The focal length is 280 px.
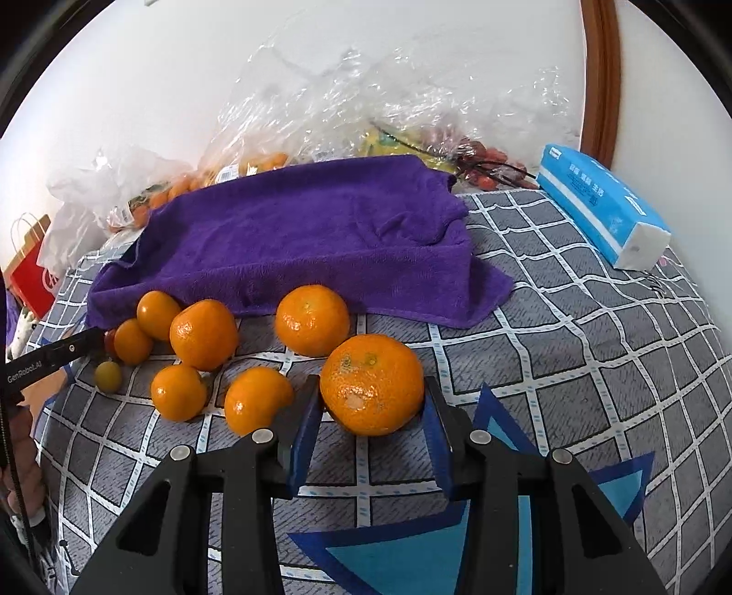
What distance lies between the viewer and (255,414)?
11.0 cm

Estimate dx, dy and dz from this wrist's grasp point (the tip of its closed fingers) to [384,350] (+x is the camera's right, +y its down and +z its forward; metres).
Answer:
(0.004, -0.022, -0.025)

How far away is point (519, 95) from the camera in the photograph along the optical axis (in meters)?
0.32

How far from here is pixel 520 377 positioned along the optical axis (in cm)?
12.5

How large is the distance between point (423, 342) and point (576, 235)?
0.616 ft

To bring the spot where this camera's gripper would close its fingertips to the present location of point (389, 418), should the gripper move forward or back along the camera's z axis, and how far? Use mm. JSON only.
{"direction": "back", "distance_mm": 37}

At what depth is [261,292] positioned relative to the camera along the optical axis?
6.51 inches

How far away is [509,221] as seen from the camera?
0.24 m

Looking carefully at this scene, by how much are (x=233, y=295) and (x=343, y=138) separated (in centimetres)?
27.3

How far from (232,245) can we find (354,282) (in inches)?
6.10

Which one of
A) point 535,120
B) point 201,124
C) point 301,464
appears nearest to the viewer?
point 301,464

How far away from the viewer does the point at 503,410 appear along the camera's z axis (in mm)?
117

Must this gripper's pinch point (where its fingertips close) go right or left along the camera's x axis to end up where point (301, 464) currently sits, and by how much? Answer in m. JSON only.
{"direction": "left", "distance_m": 0.021}

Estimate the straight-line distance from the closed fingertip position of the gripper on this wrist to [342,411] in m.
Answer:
0.04

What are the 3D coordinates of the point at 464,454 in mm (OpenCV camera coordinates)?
(26, 39, 67)

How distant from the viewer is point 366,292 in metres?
0.16

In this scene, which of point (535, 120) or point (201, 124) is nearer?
point (535, 120)

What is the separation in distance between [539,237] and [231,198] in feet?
1.14

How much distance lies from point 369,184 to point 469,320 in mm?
213

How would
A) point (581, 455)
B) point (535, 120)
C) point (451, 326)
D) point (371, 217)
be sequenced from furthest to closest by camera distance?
point (535, 120) > point (371, 217) > point (451, 326) > point (581, 455)

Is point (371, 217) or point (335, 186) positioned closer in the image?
point (371, 217)

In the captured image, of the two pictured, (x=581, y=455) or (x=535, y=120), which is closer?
(x=581, y=455)

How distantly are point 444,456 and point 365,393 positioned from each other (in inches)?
1.36

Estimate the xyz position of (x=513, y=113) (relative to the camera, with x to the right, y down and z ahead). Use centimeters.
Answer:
(22.2, -30.9, 31.6)

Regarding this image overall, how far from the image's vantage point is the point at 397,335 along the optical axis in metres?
0.16

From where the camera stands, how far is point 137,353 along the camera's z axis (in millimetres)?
147

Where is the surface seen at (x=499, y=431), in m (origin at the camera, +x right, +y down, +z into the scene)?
(0.059, 0.055, 0.112)
